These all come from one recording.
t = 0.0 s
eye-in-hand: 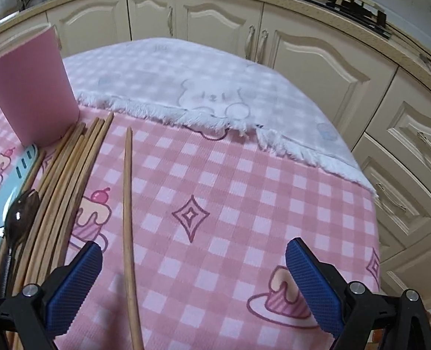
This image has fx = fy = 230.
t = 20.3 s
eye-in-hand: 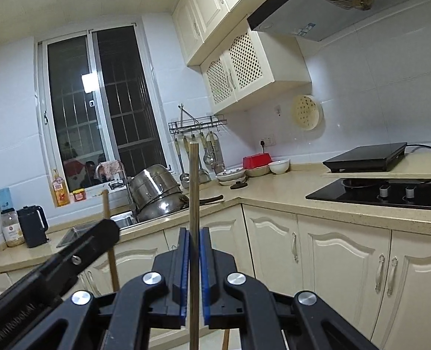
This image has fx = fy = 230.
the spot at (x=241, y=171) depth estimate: 164.7 cm
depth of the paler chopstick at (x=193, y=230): 12.2 cm
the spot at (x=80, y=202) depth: 140.9 cm
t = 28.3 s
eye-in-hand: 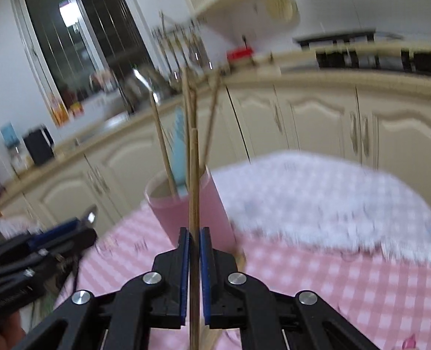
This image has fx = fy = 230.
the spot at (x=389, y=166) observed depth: 58.9 cm
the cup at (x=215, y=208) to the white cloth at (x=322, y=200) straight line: 16.3 cm
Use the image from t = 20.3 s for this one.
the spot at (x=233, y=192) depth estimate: 136.3 cm
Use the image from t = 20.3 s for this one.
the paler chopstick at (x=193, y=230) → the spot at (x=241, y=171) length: 153.8 cm
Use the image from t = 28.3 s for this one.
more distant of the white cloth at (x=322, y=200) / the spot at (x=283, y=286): the white cloth at (x=322, y=200)
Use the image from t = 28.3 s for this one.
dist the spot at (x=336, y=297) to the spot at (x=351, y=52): 80.9 cm
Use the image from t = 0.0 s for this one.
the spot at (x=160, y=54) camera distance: 31.2 cm
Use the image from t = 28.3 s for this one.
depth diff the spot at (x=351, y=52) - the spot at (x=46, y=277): 51.4 cm
